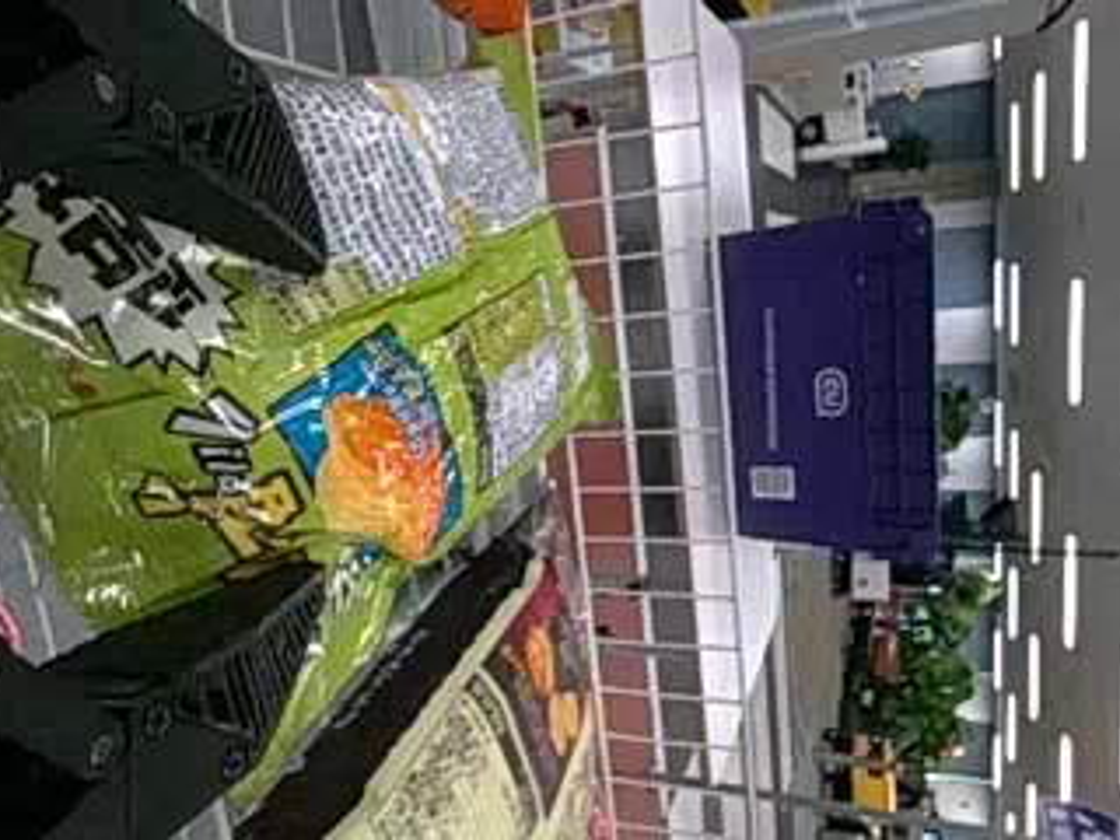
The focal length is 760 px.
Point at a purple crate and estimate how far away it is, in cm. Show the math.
Position in the image: (831, 463)
Edge pixels: (825, 223), (833, 549)
Size in the image = √((833 - 825)² + (549 - 223)²) = 326 px
Actual size ≈ 49.9 cm
Distance from the camera = focal length · actual size / size in the image = 760 · 49.9 / 326 = 116.3 cm
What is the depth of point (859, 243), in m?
1.078
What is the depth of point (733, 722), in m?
1.303
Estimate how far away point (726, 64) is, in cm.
128.3
